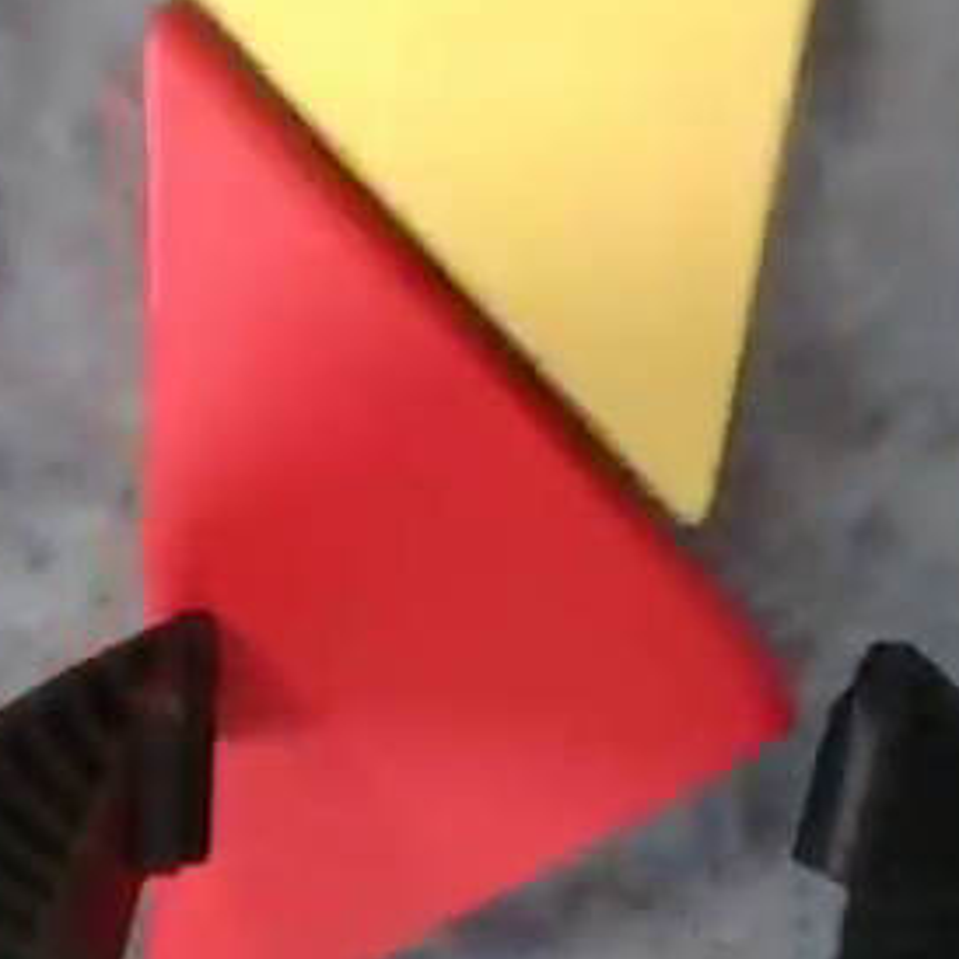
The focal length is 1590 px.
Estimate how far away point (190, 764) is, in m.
0.112
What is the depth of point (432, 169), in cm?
10.1
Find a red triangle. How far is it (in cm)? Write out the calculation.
Pixel: (390, 621)
Endpoints: (145, 542), (677, 546)
Apparent span = sqrt((677 - 145)**2 + (546 - 542)**2) = 532 px
Real span ~ 3.8 cm
Distance from the camera = focal length * real span / apparent span = 1590 * 3.8 / 532 = 11.4 cm
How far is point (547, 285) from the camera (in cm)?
10.3
